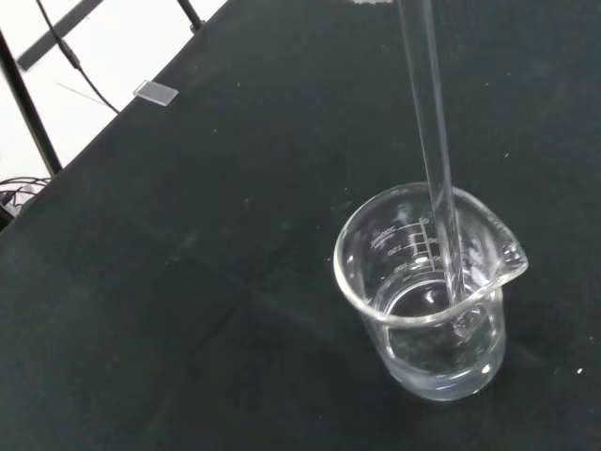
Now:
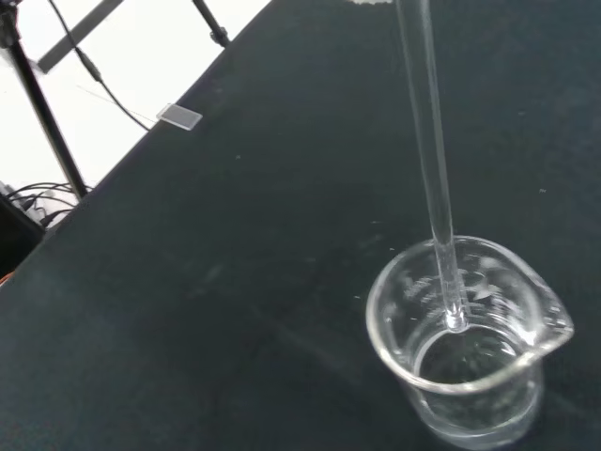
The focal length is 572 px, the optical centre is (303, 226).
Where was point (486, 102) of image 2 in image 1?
[456, 75]
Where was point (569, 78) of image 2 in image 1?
[535, 51]
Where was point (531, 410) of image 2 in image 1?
[493, 356]
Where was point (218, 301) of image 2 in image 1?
[192, 268]
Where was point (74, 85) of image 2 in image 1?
[54, 81]
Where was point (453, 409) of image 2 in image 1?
[416, 347]
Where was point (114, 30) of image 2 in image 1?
[95, 27]
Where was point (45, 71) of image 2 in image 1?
[26, 69]
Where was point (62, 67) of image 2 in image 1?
[44, 64]
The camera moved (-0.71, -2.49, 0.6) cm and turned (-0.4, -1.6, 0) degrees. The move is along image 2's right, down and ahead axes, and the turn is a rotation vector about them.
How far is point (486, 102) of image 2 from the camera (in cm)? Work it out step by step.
In image 1: (456, 75)
Lens distortion: small
With the camera's turn undone = (456, 75) rotated by (0.4, 1.6, 0) degrees = (474, 70)
Parallax in y = 70 - 102 = -32 px
Pixels from centre = 70 - 226 = -156 px
Depth = (focal length · move down - pixels from centre · move ahead) / parallax = (572 · (-2.49) - (-156) · 0.6) / (-32) = (-1424.28 - (-93.6)) / (-32) = -1330.68 / (-32) = 41.6 cm
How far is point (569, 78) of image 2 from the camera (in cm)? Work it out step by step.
In image 1: (535, 51)
Lens distortion: small
With the camera's turn undone = (535, 51) rotated by (0.4, 1.6, 0) degrees = (554, 45)
Parallax in y = 45 - 78 = -33 px
Pixels from centre = 45 - 226 = -181 px
Depth = (focal length · move down - pixels from centre · move ahead) / parallax = (572 · (-2.49) - (-181) · 0.6) / (-33) = (-1424.28 - (-108.6)) / (-33) = -1315.68 / (-33) = 39.9 cm
